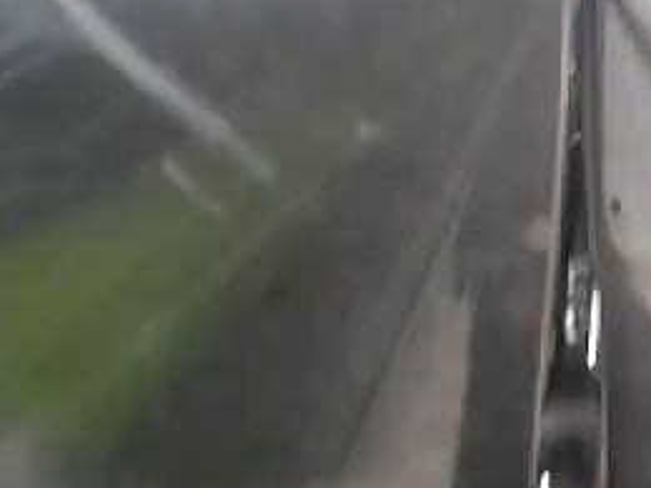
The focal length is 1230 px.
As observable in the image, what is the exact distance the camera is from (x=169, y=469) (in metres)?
0.180

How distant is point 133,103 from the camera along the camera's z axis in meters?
0.179

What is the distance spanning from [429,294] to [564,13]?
0.144ft

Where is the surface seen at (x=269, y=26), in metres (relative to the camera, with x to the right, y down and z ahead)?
(-0.008, -0.030, 0.177)

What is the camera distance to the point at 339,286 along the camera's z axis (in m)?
0.178

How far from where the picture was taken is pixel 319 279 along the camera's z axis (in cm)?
17.8

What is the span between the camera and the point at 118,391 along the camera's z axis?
180mm

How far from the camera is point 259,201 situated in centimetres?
17.8

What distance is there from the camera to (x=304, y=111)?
0.580 ft

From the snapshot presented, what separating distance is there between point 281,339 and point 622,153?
2.18 inches

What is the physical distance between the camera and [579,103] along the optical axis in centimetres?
17.2

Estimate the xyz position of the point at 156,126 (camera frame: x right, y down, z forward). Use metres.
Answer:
(-0.023, -0.016, 0.179)

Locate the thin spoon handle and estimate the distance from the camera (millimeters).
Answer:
(574, 251), 173 millimeters

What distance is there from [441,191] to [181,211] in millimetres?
37

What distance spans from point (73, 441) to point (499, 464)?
0.199 ft
